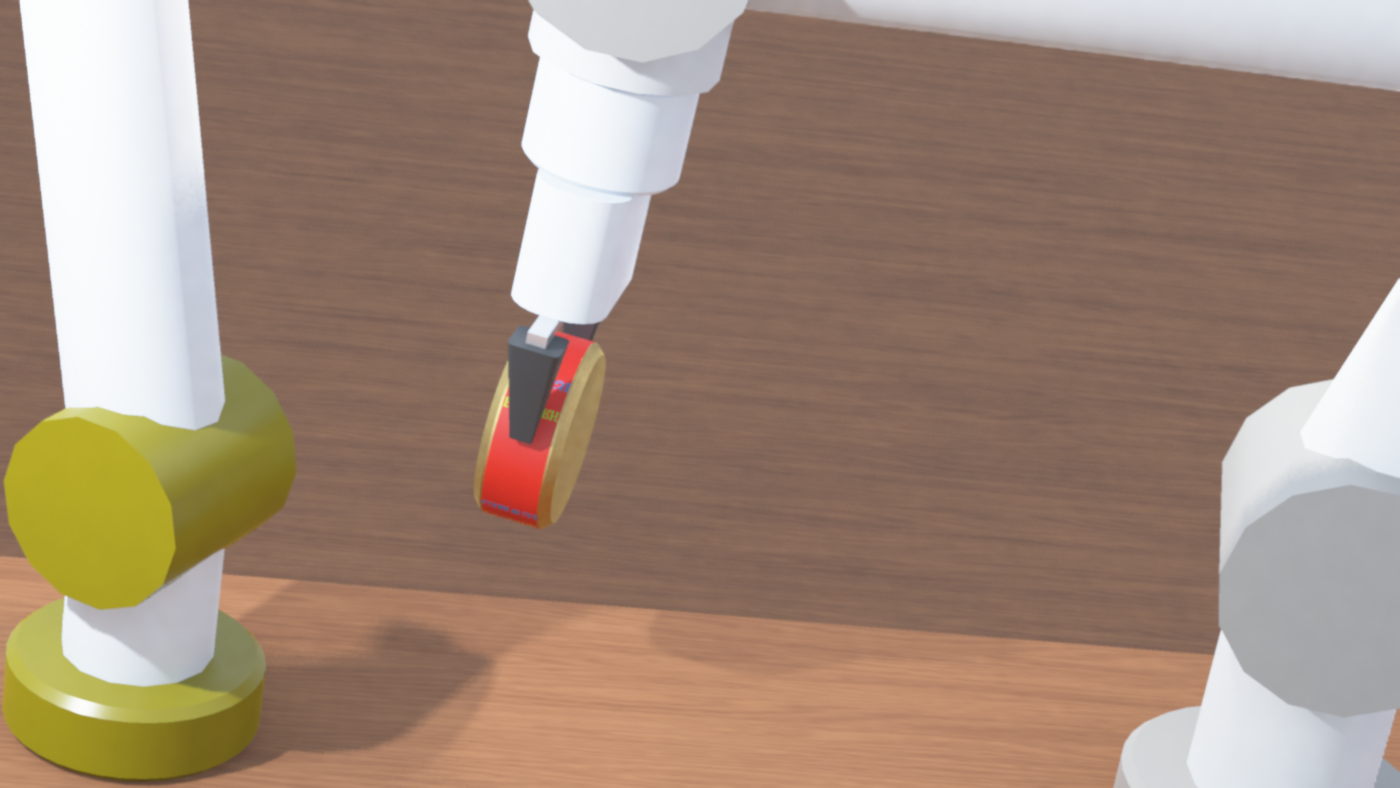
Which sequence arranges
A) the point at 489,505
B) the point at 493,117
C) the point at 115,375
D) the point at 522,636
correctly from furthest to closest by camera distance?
1. the point at 493,117
2. the point at 522,636
3. the point at 489,505
4. the point at 115,375

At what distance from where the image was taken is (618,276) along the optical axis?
4.117 ft

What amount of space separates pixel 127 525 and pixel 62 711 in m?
0.091

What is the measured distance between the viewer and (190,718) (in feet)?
4.033

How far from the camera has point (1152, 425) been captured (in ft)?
12.957

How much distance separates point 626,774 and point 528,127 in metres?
0.287

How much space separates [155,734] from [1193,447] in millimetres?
2818

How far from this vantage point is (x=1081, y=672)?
4.766ft

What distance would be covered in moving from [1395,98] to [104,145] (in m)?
4.634

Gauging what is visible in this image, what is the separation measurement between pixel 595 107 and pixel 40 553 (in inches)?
11.40

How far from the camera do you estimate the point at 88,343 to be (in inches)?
46.65

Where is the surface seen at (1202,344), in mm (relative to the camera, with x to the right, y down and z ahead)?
(715, -70, 4241)

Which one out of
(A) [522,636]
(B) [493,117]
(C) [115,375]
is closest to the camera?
(C) [115,375]

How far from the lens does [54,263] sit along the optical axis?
118.6cm

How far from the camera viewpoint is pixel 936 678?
4.673ft

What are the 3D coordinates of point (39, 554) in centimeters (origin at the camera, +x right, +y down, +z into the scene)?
(-26.9, 6.5, 121.4)

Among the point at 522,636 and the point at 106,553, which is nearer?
the point at 106,553

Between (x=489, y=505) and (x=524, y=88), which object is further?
(x=524, y=88)

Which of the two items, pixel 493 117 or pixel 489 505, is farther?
pixel 493 117

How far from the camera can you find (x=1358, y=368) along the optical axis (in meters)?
1.218

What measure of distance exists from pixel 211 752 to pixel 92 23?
1.020 feet

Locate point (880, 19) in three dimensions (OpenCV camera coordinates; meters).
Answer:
(0.072, -0.149, 1.184)

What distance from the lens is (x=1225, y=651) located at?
4.192ft
